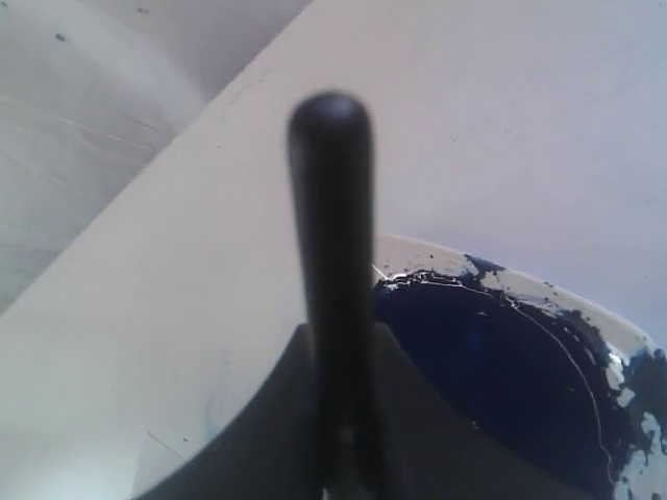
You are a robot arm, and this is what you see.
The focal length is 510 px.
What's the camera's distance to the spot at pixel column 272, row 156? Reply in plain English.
52.8 centimeters.
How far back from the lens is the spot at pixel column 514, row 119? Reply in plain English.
Somewhere near 35.1 centimeters.
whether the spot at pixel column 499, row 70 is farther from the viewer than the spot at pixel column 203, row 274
no
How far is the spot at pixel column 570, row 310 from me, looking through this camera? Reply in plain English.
It's 28.0 centimeters away.
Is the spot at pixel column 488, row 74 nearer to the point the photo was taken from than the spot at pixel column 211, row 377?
yes
